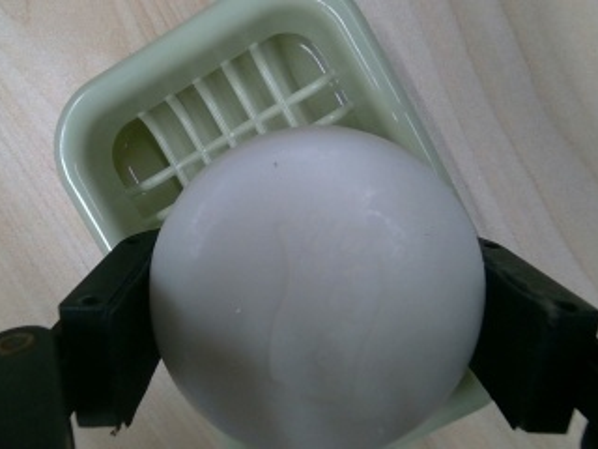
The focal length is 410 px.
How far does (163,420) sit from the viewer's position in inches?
5.58

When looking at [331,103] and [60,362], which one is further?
[331,103]

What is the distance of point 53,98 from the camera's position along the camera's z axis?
125 millimetres

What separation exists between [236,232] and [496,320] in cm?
5.3

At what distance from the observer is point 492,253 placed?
0.089 meters

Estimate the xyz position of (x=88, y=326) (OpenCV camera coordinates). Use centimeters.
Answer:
(-3.4, 1.7, 6.3)

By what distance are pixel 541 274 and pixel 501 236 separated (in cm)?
6.0

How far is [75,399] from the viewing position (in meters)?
0.066

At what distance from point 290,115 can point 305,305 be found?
0.061 meters

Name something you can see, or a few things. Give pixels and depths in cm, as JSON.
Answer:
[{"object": "green grid tray", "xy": [94, 120], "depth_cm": 9.6}, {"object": "white ball", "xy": [316, 289], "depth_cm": 6.9}]

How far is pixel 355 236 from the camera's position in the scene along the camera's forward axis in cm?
6.8

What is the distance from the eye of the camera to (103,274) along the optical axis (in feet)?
0.240

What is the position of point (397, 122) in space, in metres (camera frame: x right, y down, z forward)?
(0.023, -0.024, 0.099)

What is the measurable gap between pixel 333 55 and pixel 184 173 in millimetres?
52

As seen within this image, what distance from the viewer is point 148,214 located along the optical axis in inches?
4.47

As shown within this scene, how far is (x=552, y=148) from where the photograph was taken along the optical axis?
5.25 inches

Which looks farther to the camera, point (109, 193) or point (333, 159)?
point (109, 193)

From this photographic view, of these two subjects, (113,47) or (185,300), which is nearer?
(185,300)
